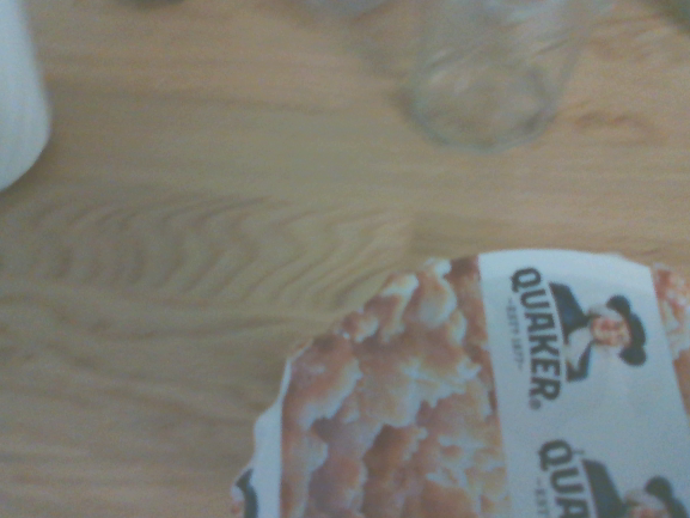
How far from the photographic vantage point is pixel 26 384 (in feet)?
0.79

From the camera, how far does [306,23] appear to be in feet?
1.11

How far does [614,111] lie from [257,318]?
17.8 cm

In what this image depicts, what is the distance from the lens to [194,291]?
0.856 ft

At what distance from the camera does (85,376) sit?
0.798 ft

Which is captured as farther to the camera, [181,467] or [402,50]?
[402,50]

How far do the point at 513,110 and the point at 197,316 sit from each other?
14.6 cm

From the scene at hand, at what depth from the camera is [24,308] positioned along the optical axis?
0.26m

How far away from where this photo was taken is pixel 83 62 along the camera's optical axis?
322 mm

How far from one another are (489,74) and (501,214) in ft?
0.17

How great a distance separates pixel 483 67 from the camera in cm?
27.1

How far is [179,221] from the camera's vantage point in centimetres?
27.9

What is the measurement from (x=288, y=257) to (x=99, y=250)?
0.231 feet

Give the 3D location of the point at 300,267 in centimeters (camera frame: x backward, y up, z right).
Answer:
(-26.8, -0.3, -1.6)

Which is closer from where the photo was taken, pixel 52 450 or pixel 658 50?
pixel 52 450

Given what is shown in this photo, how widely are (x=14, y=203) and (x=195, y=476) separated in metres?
0.13

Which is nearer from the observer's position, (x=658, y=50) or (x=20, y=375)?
(x=20, y=375)

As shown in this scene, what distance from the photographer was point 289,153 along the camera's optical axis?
298 mm

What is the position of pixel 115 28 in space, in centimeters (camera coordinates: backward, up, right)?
(-33.4, 10.6, -10.5)

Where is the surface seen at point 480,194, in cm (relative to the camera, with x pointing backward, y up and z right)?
(-28.8, 2.6, 5.4)

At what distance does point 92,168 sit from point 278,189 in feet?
0.25
